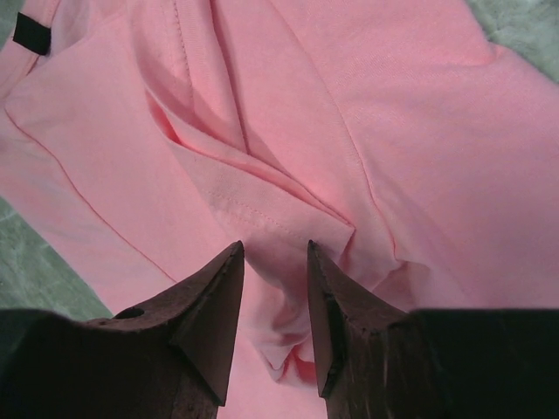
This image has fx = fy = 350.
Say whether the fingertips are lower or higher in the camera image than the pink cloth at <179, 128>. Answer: lower
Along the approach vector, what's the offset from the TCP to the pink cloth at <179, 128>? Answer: 4.3 centimeters
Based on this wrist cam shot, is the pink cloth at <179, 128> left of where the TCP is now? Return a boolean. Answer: true
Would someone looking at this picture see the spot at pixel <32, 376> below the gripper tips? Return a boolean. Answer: true
